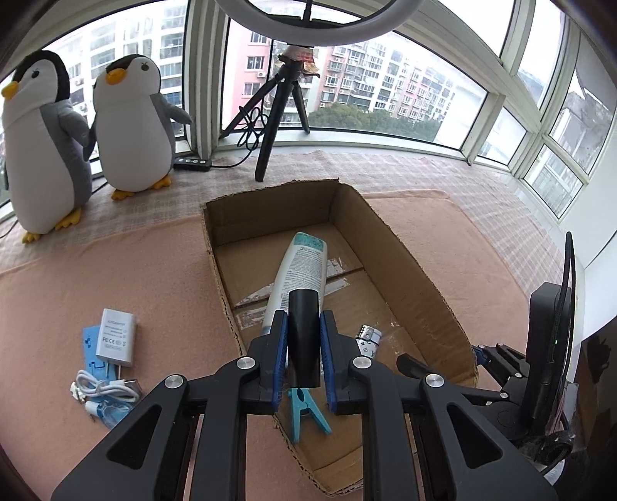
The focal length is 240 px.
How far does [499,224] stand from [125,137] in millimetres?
772

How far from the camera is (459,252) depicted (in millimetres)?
328

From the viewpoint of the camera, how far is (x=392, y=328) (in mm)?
220

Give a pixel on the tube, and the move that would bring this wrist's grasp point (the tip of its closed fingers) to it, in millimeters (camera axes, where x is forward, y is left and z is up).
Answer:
[299,278], offset (75, 4, 15)

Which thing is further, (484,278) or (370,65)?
(370,65)

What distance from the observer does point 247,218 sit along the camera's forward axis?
0.239 metres

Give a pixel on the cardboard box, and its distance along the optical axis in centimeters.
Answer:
(420, 278), 20.1 centimeters

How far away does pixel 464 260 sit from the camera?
31.8 cm

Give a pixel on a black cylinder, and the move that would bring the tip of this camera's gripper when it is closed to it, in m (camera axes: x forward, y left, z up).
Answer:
(304, 335), offset (-0.021, 0.000, -0.004)

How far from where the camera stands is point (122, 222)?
248 millimetres

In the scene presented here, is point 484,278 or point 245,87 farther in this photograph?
point 245,87

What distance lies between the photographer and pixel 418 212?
1.220 feet

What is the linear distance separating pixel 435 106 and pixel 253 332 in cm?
73.1

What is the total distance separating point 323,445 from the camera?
144mm

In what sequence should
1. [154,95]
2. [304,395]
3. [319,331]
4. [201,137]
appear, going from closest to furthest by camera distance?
[319,331], [304,395], [154,95], [201,137]

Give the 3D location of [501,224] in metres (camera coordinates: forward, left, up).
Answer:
(0.453, -0.510, 0.081)

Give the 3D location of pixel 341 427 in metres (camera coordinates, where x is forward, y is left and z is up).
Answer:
(0.155, -0.031, -0.140)

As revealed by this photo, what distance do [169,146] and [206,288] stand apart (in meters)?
0.217

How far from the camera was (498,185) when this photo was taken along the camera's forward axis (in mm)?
677

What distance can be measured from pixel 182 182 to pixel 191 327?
23.1 centimetres
